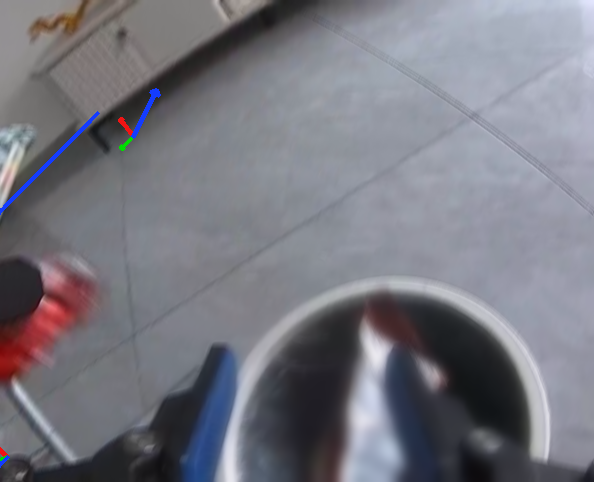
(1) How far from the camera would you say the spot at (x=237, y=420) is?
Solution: 340 mm
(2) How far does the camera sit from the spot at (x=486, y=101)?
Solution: 792 mm
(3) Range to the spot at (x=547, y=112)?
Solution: 709 mm
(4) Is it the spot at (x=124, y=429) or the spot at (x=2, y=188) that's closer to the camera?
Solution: the spot at (x=2, y=188)
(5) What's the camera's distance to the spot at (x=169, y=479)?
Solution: 72 mm
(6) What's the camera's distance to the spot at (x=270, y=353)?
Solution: 363 mm
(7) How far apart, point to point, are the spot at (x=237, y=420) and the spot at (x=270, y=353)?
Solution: 64 mm
